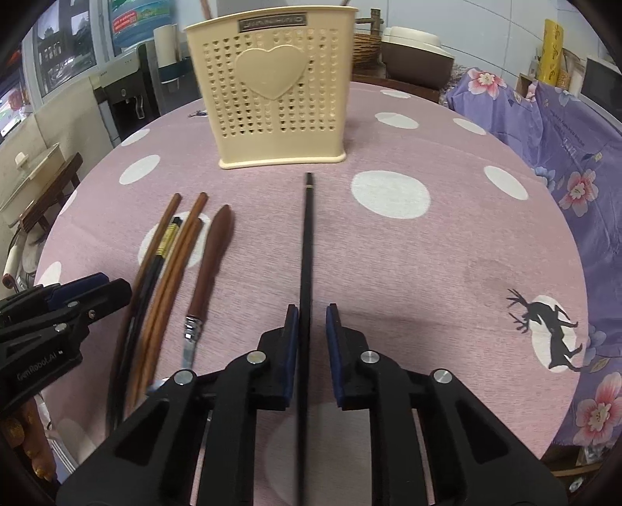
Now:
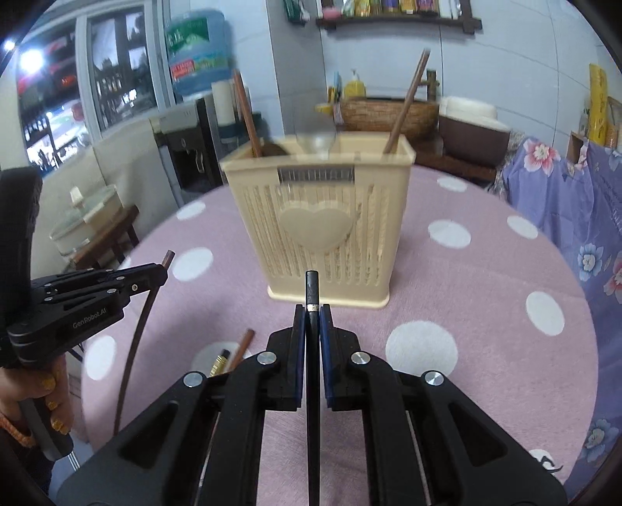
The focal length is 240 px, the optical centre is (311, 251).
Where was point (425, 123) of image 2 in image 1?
[368, 52]
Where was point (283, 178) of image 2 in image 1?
[240, 28]
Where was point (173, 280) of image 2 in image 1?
[120, 187]
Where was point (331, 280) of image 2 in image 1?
[285, 130]
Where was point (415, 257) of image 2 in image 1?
[366, 132]
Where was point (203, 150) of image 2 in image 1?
[143, 94]
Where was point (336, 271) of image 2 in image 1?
[290, 119]
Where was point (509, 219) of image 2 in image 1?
[455, 119]
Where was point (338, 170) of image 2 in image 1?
[292, 17]
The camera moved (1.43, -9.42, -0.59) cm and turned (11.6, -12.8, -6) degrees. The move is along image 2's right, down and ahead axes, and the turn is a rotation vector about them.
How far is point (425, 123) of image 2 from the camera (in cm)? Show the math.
Match in image 1: (368, 52)
Lens distortion: too large to triangulate
Depth ≈ 64.2 cm
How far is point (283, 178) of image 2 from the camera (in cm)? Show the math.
Match in image 1: (240, 28)
Lens distortion: too large to triangulate
Depth ≈ 15.9 cm
